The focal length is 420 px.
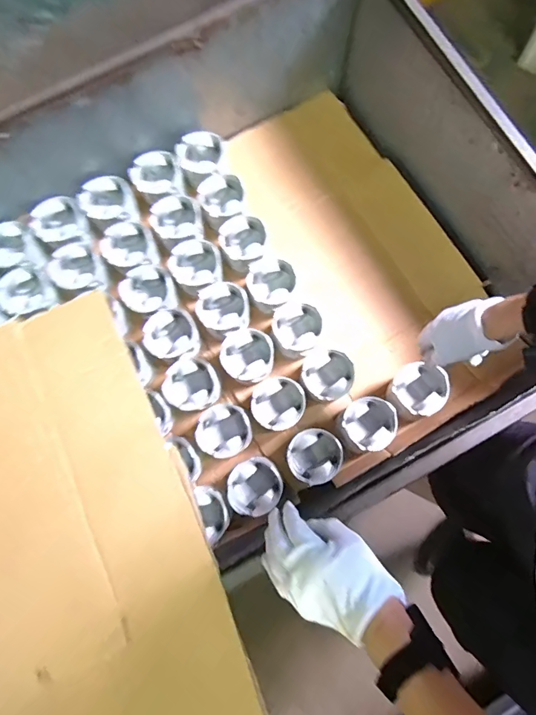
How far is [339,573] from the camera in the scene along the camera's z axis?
0.422 metres

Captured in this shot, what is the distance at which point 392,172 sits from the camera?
87.1 cm

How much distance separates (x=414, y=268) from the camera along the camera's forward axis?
2.753 feet

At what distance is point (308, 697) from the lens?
1.079 meters

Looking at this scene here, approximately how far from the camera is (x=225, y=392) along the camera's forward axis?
83.2 cm

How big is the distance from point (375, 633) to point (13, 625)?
42.2 cm

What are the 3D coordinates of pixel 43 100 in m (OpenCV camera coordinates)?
(-0.342, -0.391, 0.637)

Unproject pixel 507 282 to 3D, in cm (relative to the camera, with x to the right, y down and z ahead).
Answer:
(43.5, -13.6, 76.2)

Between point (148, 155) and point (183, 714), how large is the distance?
3.020 feet

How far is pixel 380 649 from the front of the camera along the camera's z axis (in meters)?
0.397

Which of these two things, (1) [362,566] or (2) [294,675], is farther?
(2) [294,675]

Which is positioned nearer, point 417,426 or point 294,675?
point 417,426

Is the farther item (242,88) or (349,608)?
(242,88)

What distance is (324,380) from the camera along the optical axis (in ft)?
2.565

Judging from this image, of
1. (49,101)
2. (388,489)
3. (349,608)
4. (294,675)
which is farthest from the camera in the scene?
(294,675)

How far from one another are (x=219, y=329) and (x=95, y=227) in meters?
0.338

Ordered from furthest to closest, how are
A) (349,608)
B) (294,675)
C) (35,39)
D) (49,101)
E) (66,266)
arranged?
1. (35,39)
2. (294,675)
3. (66,266)
4. (49,101)
5. (349,608)

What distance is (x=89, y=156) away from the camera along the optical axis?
2.695ft

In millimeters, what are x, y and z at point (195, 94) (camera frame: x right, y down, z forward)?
(-138, -498, 793)

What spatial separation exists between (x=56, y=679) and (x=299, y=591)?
317mm

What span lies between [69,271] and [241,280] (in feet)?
1.123

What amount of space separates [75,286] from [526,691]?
0.925 meters

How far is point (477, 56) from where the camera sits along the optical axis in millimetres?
1423
